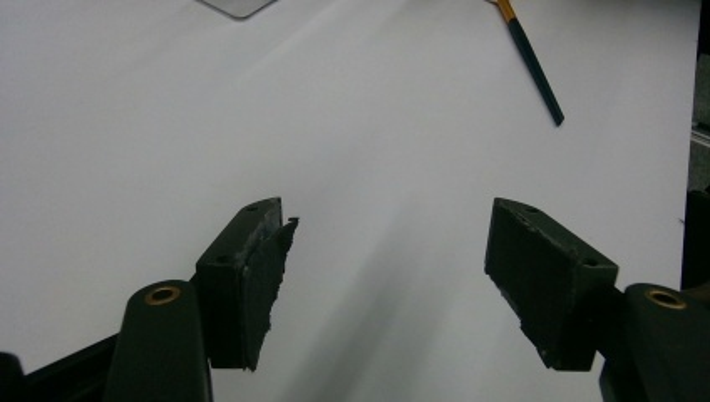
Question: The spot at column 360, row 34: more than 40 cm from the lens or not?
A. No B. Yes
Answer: A

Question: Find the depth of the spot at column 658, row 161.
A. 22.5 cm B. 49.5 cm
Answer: A

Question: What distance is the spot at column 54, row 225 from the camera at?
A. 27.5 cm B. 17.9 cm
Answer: B

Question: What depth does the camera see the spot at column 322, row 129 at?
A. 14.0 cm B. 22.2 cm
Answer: B

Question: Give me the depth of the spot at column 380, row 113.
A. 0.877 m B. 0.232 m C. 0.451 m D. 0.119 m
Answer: B

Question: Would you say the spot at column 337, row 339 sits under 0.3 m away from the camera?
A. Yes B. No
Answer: A

